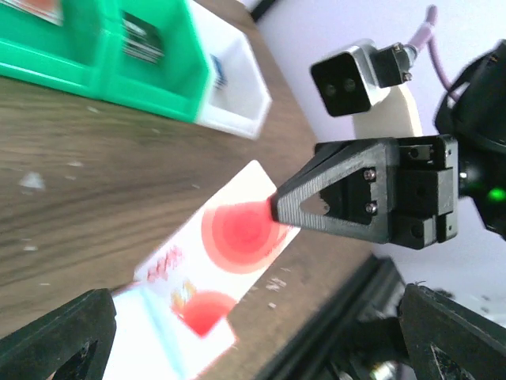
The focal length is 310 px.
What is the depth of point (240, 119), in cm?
45.8
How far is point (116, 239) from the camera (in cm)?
29.1
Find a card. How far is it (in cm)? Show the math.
Location: (215, 257)
Opposite edges: (168, 304), (270, 206)
Apparent size = sqrt((270 - 168)**2 + (304 - 206)**2) = 141 px
Real size ~ 7.4 cm
Distance from the camera = focal length * real size / apparent size = 310 * 7.4 / 141 = 16.3 cm
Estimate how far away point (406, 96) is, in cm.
20.0
